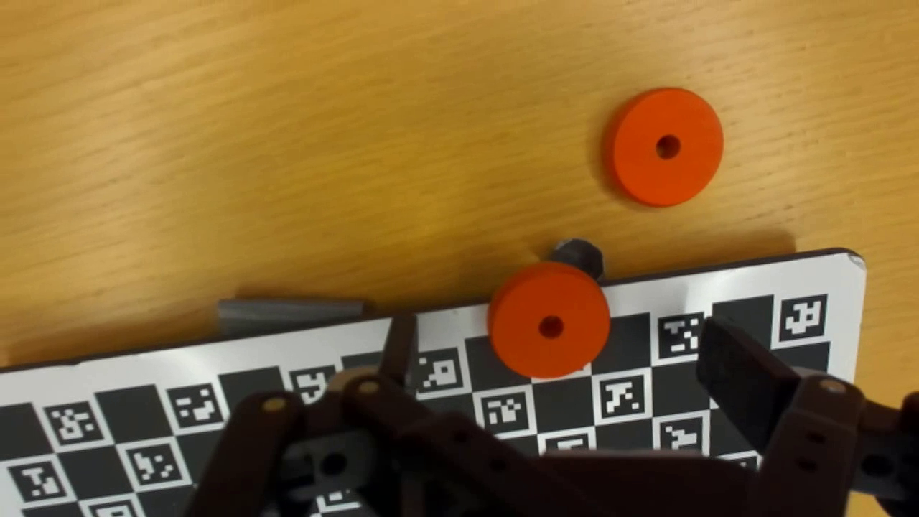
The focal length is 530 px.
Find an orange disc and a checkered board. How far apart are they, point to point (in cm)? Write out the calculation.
Orange disc: pixel (665, 137), depth: about 17.0 cm
Checkered board: pixel (113, 421), depth: about 17.3 cm
Offset in the image plane: about 20.2 cm
Depth offset = 17.3 - 17.0 = 0.3 cm
Total distance = sqrt(offset in the image plane^2 + depth offset^2) = sqrt(20.2^2 + 0.3^2) = 20.2 cm
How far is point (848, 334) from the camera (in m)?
0.17
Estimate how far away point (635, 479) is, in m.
0.09
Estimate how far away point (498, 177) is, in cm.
17.8
